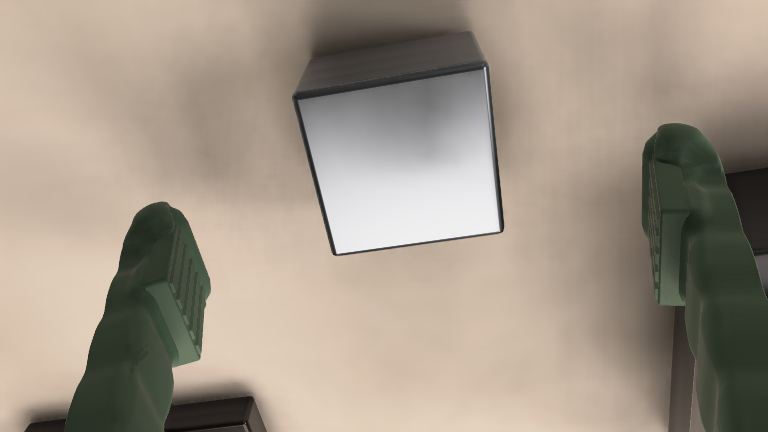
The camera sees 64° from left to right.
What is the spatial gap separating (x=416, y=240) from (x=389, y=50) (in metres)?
0.054

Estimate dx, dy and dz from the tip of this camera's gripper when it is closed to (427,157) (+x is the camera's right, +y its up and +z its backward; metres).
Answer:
(0.004, 0.015, 0.015)

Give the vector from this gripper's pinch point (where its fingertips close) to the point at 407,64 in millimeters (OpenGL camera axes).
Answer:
(-2, 38, 18)

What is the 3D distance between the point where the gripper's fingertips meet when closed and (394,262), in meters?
0.047

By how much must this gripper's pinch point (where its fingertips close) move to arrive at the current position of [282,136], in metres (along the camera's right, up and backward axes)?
(-0.040, 0.025, -0.021)

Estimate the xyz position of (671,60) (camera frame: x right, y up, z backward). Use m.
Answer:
(0.085, 0.046, -0.183)

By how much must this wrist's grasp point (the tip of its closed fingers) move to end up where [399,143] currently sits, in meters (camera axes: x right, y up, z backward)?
(-0.004, 0.018, 0.017)

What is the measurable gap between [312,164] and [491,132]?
1.87 inches

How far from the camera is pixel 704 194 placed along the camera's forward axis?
0.134 metres

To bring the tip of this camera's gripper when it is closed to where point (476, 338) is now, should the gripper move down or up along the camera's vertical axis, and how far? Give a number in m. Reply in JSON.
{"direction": "down", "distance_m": 0.047}

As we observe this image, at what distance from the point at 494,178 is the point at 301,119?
0.053 metres

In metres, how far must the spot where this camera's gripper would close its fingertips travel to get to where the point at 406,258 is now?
0.045

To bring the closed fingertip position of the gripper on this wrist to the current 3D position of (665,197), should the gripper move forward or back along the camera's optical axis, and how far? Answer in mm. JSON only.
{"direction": "back", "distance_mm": 42}

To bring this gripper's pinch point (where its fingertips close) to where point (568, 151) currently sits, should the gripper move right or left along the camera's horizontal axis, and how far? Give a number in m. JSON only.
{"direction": "right", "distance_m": 0.051}

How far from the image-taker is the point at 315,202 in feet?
0.684

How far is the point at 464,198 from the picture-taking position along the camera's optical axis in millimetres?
167

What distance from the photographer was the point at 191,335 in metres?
0.152

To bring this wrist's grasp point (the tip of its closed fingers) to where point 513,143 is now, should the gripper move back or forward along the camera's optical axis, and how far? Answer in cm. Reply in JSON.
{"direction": "forward", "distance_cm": 2.0}

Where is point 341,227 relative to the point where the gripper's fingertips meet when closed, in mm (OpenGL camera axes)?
(-20, -4, 4)

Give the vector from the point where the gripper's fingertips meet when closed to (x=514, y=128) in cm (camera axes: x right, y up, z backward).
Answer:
(3.3, 2.7, -1.8)
